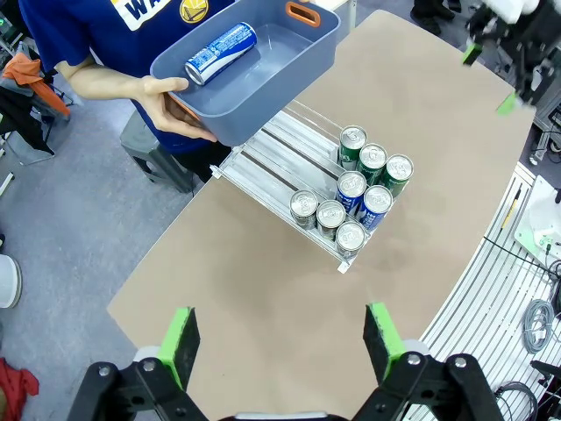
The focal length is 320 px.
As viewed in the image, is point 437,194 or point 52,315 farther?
point 52,315

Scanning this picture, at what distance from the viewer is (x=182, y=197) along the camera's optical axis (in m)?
1.715

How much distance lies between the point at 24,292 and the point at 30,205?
2.138 feet

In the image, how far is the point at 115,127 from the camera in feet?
6.270

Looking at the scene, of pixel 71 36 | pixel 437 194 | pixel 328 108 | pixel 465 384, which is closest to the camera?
pixel 465 384

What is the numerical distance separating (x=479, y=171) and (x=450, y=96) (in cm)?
22.1

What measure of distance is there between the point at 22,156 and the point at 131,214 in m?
1.316

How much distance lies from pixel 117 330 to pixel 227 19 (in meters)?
1.679

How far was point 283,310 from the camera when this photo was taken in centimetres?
63.8

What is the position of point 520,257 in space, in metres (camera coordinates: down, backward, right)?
(0.128, -0.713, 0.681)

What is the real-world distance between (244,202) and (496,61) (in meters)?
2.287

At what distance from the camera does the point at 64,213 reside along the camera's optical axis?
1778 mm

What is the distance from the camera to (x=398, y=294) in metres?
0.617

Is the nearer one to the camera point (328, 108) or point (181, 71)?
point (181, 71)

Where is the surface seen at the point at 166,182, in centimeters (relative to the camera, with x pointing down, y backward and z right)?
(-17.0, -171.8, -66.2)

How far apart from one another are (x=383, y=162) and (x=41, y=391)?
7.930 ft

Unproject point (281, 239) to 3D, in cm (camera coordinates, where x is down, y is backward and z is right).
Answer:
(5.7, -67.9, 0.0)

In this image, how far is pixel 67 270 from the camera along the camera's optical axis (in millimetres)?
1660

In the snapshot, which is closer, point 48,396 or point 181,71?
point 181,71

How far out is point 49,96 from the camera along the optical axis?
1634 mm

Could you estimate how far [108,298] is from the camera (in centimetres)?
158.9

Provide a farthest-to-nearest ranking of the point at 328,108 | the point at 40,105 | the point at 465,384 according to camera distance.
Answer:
the point at 40,105 > the point at 328,108 > the point at 465,384

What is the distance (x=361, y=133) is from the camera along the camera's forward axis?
57.2 centimetres
